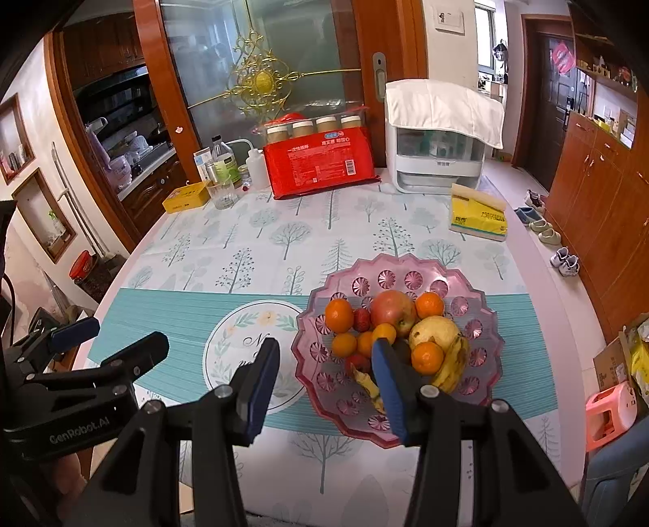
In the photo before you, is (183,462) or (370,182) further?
(370,182)

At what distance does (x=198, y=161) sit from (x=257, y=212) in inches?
15.25

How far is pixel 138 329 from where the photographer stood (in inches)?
17.05

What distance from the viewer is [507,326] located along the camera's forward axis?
335 mm

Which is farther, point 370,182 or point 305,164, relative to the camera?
point 370,182

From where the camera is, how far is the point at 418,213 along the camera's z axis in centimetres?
55.2

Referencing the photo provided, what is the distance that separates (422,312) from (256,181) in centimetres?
63.2

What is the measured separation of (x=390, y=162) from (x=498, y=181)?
2.288 m

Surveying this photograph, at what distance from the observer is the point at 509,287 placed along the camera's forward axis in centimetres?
38.3

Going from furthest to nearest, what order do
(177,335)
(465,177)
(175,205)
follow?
(175,205) > (465,177) > (177,335)

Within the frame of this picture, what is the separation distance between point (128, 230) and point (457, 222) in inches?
64.69

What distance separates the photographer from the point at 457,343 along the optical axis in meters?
0.255

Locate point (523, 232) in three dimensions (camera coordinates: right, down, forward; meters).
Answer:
(0.497, -0.118, 0.469)

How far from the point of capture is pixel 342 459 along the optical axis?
0.258m

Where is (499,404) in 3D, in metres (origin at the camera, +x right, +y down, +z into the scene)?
(0.063, 0.045, 0.064)

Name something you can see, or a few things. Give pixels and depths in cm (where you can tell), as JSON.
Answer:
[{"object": "pink bowl", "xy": [479, 320], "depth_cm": 30.0}, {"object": "fruit", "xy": [390, 333]}]

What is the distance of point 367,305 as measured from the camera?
1.245ft

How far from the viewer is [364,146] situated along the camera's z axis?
1.957ft
